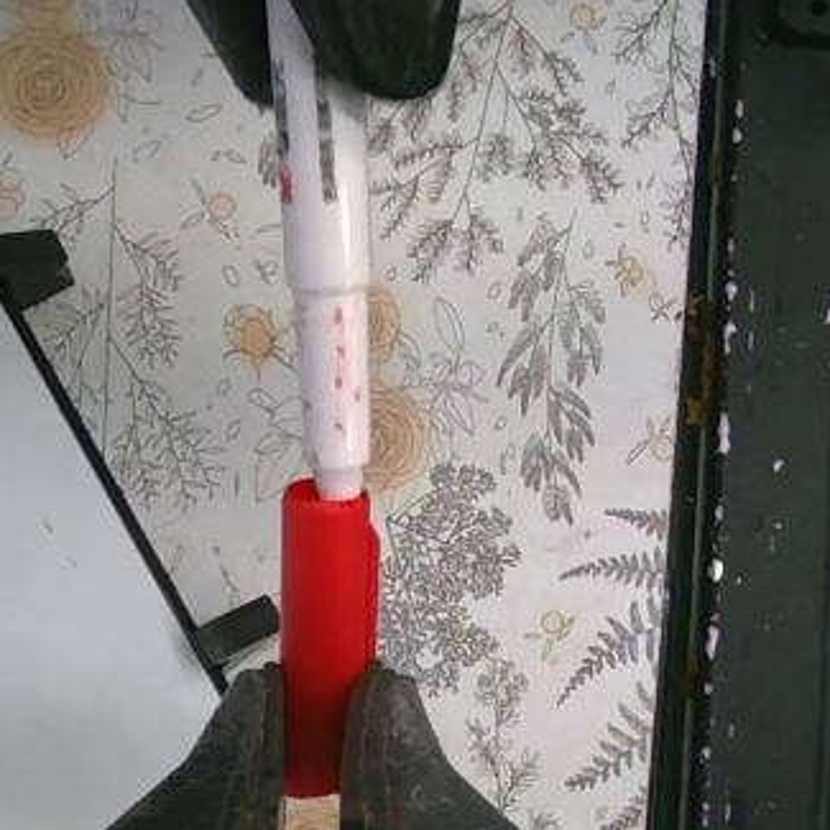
Query: What depth would a depth sensor at the camera report for the red plastic cap? Round it.
Result: 13 centimetres
Query: I need the length of the white marker. Round it.
Result: 5 centimetres
Query: Measure longest side of the red plastic cap. Round it.
Result: 4 centimetres
Query: What is the distance between the white marker at (315, 108) and the red plastic cap at (330, 542), measured point to point? Round it.
Result: 5 centimetres
Query: How much distance separates the camera from the white marker? Round it.
Result: 12 centimetres
